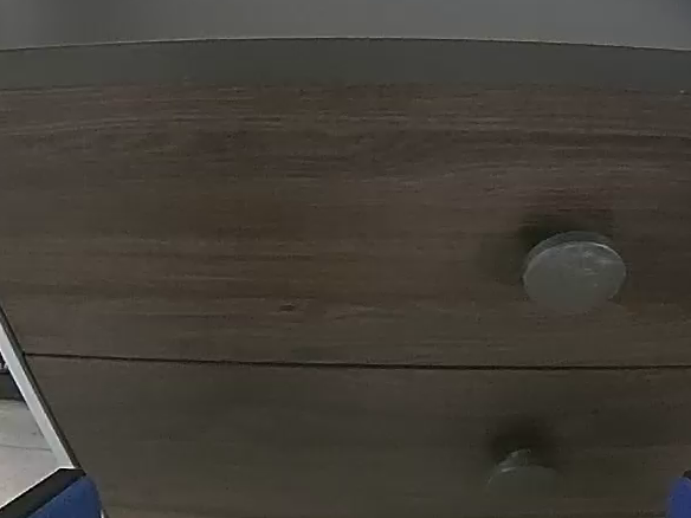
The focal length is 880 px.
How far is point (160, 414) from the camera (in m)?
0.508
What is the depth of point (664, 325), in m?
0.434
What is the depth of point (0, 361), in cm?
88.0
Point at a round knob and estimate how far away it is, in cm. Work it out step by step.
Pixel: (574, 270)
Opposite edges: (526, 296), (617, 250)
Apparent span = sqrt((617 - 526)^2 + (296 - 250)^2) = 102 px
True span ≈ 4.8 cm
Distance from the camera = focal length * true span / apparent span = 880 * 4.8 / 102 = 41.4 cm
